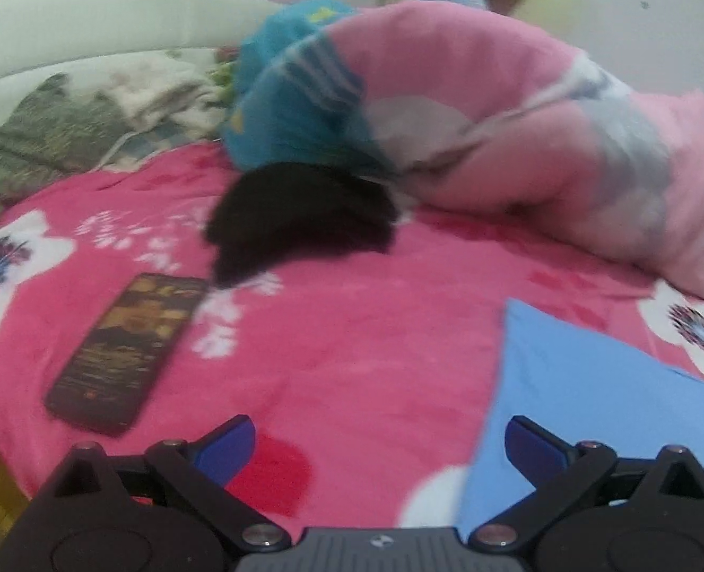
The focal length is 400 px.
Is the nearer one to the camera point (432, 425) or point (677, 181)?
point (432, 425)

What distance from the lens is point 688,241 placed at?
44.8cm

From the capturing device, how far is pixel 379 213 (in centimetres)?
42.7

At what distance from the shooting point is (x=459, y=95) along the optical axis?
430 millimetres

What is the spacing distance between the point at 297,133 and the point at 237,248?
245 millimetres

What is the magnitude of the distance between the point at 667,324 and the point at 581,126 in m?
0.288

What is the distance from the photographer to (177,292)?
1.020 ft

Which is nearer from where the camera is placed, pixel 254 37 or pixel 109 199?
pixel 109 199

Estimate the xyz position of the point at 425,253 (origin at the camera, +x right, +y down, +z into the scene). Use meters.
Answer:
(0.084, -0.038, 0.451)

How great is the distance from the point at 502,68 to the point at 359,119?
19.3 centimetres

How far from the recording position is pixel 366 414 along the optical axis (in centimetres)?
23.7

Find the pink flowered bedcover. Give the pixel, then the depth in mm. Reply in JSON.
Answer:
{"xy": [355, 335], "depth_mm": 299}

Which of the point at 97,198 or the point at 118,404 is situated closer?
the point at 118,404

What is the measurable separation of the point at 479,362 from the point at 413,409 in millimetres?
81

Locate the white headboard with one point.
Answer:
[85, 22]

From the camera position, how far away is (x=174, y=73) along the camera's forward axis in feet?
2.180

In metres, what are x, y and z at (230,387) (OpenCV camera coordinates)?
(-0.078, 0.063, 0.239)

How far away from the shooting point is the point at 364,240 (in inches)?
16.55

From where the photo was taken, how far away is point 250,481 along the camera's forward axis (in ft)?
0.619
